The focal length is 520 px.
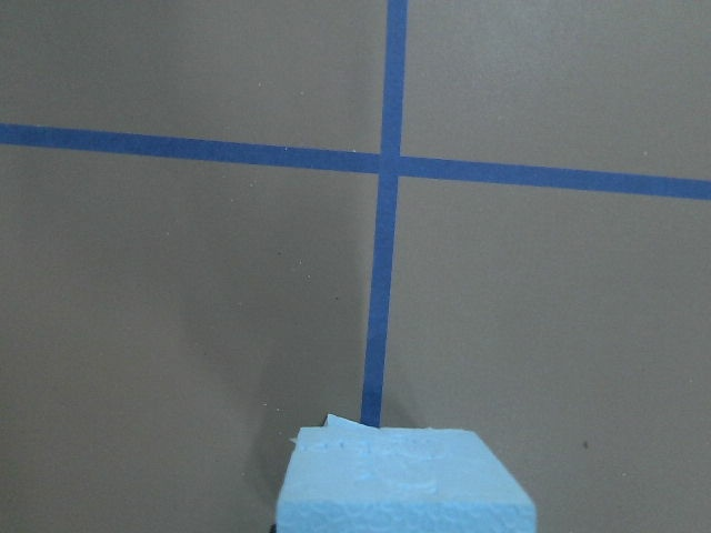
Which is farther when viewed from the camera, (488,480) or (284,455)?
(284,455)

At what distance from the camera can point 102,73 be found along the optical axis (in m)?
0.248

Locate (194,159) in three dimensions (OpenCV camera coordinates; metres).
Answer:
(-0.078, -0.053, 0.252)

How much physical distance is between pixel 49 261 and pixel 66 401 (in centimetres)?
6.9

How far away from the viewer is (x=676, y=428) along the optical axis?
26.7 cm

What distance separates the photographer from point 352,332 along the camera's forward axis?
0.258m

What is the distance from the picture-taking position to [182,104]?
0.251 meters

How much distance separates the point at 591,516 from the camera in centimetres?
26.7

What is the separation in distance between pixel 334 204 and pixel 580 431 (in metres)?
0.171

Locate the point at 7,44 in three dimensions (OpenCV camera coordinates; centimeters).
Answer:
(-16.7, -10.8, 24.6)

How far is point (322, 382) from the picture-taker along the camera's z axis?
259 mm

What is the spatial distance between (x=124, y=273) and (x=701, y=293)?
0.292 metres

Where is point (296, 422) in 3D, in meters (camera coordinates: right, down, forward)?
(-0.030, 0.077, 0.259)

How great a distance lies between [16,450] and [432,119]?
10.35 inches

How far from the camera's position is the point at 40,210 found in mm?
249

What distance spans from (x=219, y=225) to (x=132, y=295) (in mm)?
55

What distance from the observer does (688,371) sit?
26.7 cm

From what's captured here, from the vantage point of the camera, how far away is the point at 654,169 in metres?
0.262

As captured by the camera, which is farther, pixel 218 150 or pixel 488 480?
pixel 218 150

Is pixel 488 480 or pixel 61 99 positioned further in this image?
pixel 61 99

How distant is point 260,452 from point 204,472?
29mm
